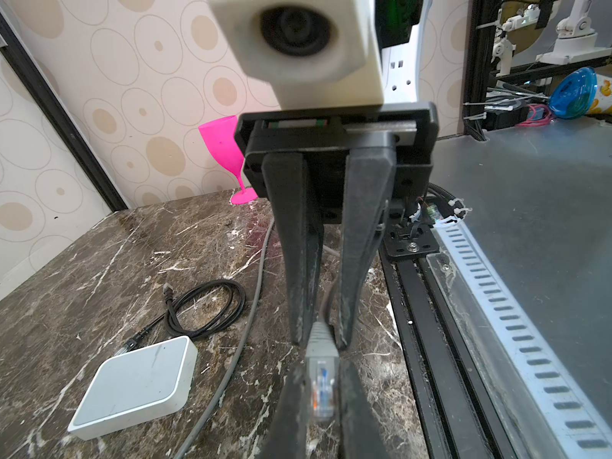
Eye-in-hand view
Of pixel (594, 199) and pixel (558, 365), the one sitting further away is pixel (594, 199).
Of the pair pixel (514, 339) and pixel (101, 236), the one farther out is pixel (101, 236).
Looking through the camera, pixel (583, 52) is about 857 millimetres away.
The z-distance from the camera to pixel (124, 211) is 748 millimetres.
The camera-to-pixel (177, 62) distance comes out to 616 millimetres.
